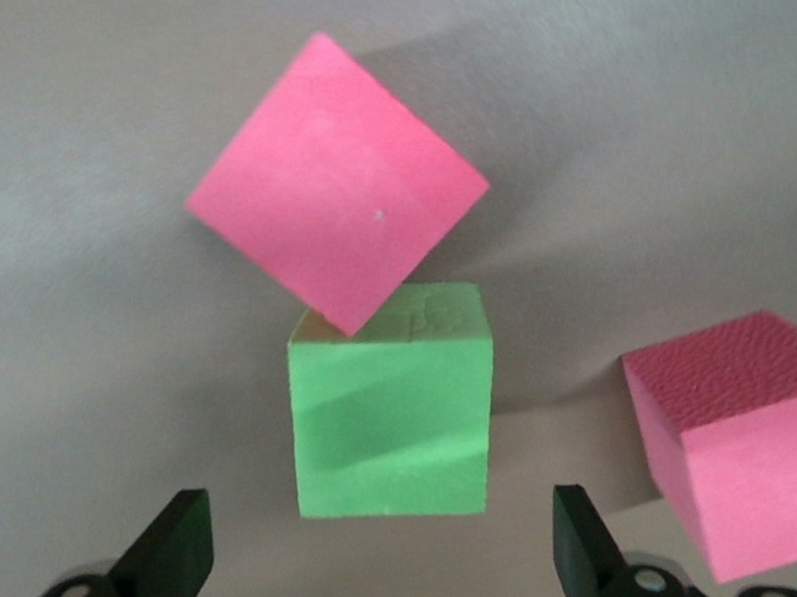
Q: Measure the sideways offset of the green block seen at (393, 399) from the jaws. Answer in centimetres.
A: 0.3 centimetres to the right to line up with the green block seen at (393, 399).
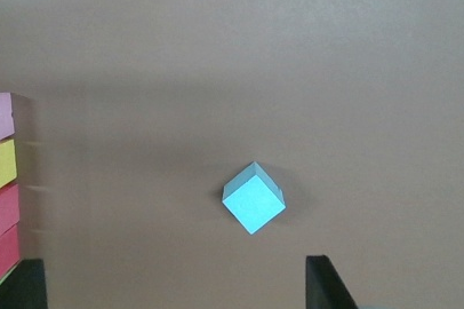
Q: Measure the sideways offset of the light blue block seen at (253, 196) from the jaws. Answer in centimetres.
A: 7.5 centimetres to the right to line up with the light blue block seen at (253, 196).
